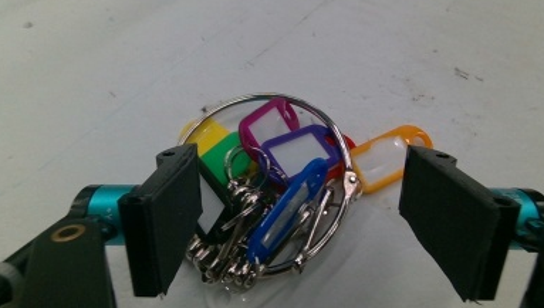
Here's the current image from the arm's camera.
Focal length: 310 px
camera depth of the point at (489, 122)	15.8 cm
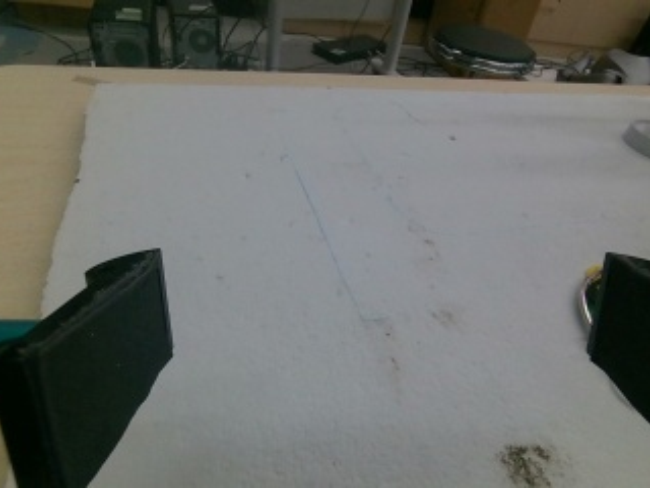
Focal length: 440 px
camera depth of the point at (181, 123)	32.6 cm
